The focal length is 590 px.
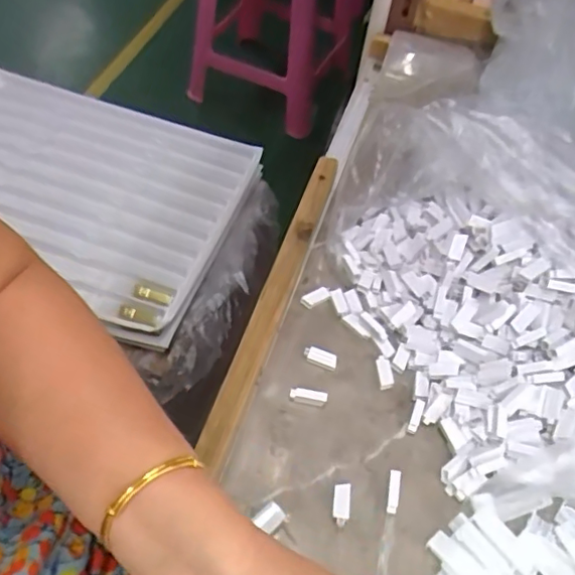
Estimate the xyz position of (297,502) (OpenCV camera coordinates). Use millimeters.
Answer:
(6, 134, 368)

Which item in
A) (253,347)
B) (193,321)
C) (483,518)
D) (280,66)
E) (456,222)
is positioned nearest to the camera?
(483,518)

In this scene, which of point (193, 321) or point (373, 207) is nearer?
point (373, 207)

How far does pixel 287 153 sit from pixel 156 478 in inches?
56.88

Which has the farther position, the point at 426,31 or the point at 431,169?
the point at 426,31

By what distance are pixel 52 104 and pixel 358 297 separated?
1.927ft

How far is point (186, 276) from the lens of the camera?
0.679m

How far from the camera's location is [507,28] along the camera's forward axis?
0.605 meters

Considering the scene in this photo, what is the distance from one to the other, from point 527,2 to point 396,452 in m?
0.462

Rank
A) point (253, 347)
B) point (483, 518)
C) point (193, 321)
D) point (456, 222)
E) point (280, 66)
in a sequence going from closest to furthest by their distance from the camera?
point (483, 518) < point (253, 347) < point (456, 222) < point (193, 321) < point (280, 66)

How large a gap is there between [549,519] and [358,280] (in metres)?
0.211

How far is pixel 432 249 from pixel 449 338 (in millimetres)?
74

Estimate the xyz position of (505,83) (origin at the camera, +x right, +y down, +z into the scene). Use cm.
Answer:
(20.5, -19.3, 56.1)

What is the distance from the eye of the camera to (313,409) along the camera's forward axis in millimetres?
409

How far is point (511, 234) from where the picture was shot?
1.453 ft

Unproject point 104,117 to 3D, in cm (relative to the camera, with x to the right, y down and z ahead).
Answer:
(-25.5, -23.6, 81.9)

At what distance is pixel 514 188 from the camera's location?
45.2 centimetres

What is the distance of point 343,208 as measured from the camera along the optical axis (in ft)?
1.587

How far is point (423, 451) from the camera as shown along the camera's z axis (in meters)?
0.399

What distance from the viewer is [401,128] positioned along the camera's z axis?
0.470 meters

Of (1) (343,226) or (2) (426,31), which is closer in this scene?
(1) (343,226)

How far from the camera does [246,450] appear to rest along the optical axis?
388mm

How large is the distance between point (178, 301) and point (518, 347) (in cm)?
37.5
